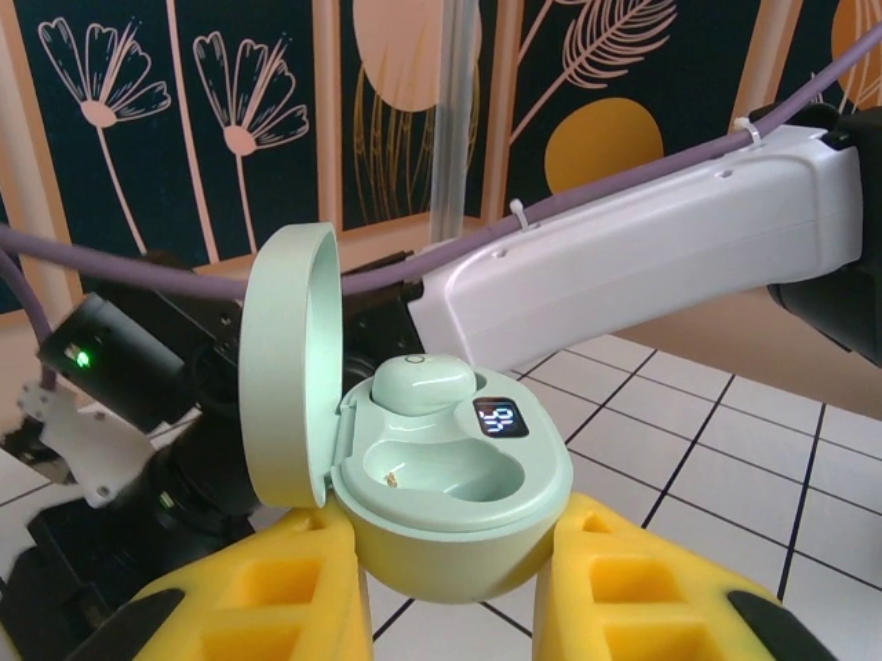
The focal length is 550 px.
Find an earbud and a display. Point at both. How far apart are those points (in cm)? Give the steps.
Earbud: pixel (415, 386), depth ≈ 10.4 cm
Display: pixel (500, 420), depth ≈ 10.0 cm
Difference in the image plane ≈ 1.7 cm
Depth difference = 10.4 - 10.0 = 0.4 cm
Distance = √(difference in the image plane² + depth difference²) = √(1.7² + 0.4²) = 1.7 cm
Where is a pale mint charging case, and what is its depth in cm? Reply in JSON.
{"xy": [455, 501], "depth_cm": 7.8}
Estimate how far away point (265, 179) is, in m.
0.659
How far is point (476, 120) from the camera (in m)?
0.881
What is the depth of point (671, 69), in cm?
69.4
